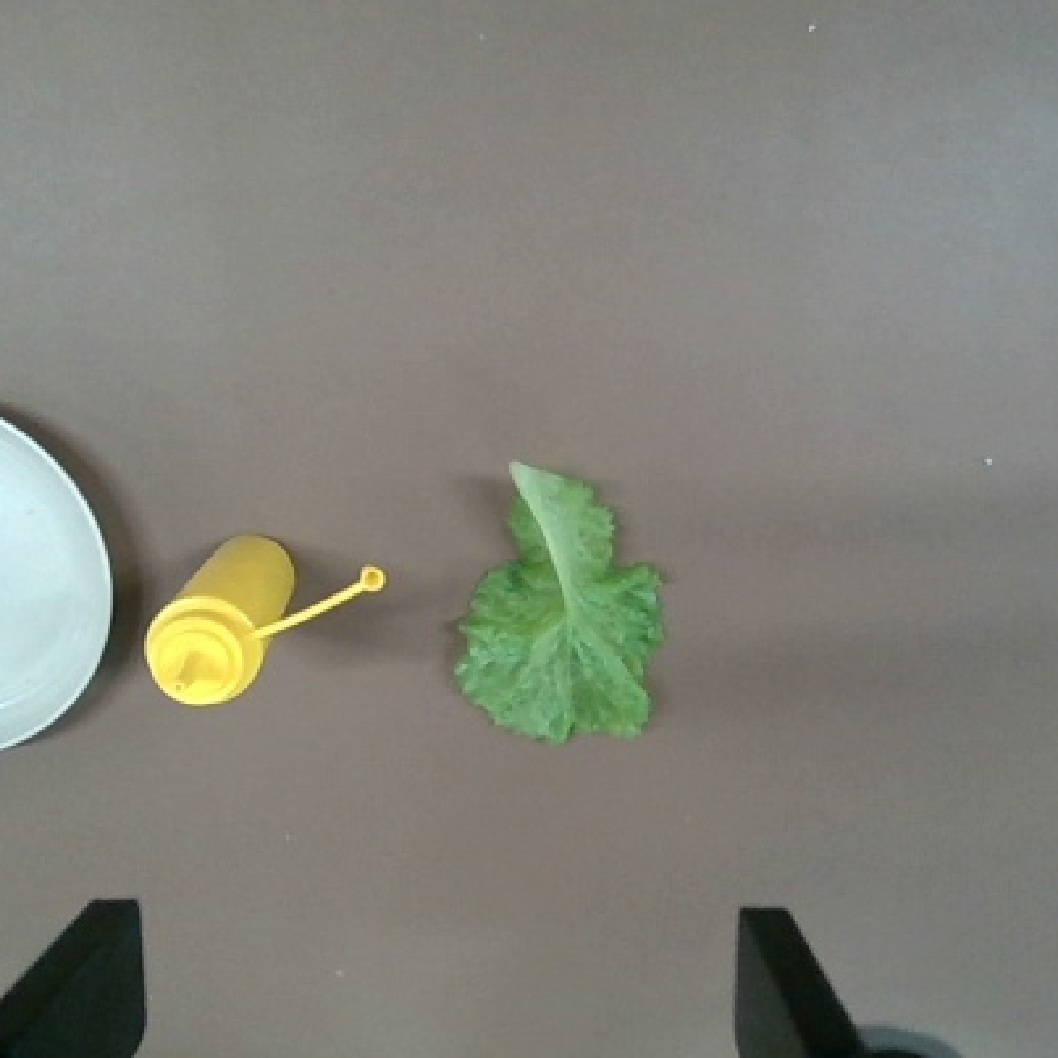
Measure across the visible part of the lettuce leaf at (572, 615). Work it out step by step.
Actual size ≈ 13.8 cm
Opposite edges: (532, 737), (608, 508)
Size in pixels = √((608 - 532)² + (737 - 508)²) = 241 px
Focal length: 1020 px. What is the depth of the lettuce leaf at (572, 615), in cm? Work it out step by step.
Distance from the camera = focal length × actual size / size in pixels = 1020 × 13.8 / 241 = 58.4 cm
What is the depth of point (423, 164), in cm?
51.3
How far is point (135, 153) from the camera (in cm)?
50.4
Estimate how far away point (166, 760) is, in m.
0.58
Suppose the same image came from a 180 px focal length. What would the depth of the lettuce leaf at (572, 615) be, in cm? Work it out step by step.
Distance from the camera = focal length × actual size / size in pixels = 180 × 13.8 / 241 = 10.3 cm
